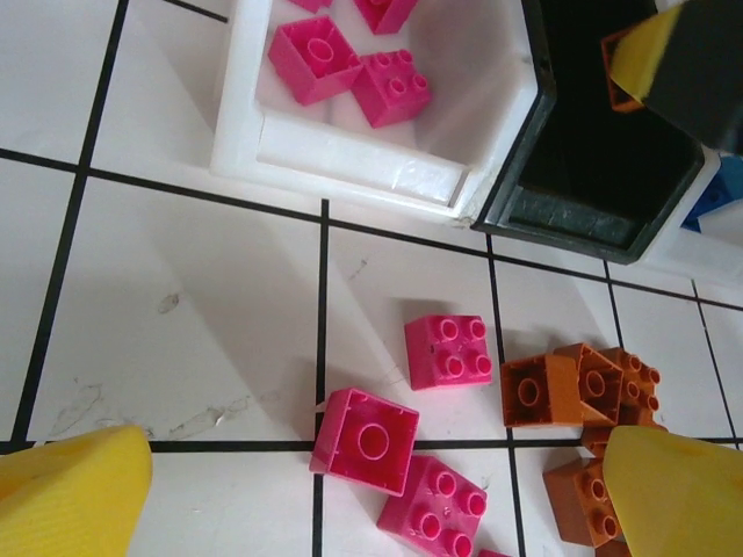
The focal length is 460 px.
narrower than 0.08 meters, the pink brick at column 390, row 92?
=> yep
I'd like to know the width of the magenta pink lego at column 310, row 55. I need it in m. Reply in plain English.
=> The real width of the magenta pink lego at column 310, row 55 is roughly 0.037 meters.
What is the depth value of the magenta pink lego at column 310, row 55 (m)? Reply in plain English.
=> The z-distance from the camera to the magenta pink lego at column 310, row 55 is 0.213 meters.
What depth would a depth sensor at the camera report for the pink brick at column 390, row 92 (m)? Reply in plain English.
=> The photo places the pink brick at column 390, row 92 at a depth of 0.229 meters.
